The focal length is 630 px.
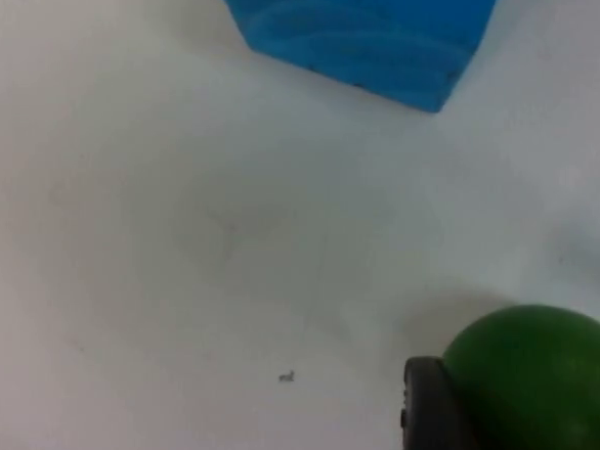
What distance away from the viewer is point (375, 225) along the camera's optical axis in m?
0.15

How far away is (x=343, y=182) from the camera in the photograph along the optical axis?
0.15 m

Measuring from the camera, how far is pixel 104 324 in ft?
0.50

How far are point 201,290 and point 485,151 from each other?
0.07 metres

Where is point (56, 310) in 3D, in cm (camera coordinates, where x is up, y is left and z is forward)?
(-2.1, 5.8, 15.3)

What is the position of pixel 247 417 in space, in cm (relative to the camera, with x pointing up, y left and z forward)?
(-4.5, 1.2, 14.7)

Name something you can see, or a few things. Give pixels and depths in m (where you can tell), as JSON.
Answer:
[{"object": "blue cube", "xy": [363, 18]}, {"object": "green ball", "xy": [538, 383], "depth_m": 0.109}]

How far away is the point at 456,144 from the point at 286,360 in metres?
0.07

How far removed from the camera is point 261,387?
0.15 metres

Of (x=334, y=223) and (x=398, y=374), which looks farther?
(x=334, y=223)

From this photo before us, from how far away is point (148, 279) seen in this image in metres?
0.15

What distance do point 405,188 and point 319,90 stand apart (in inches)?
1.24

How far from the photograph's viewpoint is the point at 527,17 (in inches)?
5.92

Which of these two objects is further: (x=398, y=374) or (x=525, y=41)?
(x=525, y=41)

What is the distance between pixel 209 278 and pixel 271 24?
0.197 feet

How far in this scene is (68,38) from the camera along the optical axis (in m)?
0.16

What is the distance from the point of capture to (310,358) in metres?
0.15
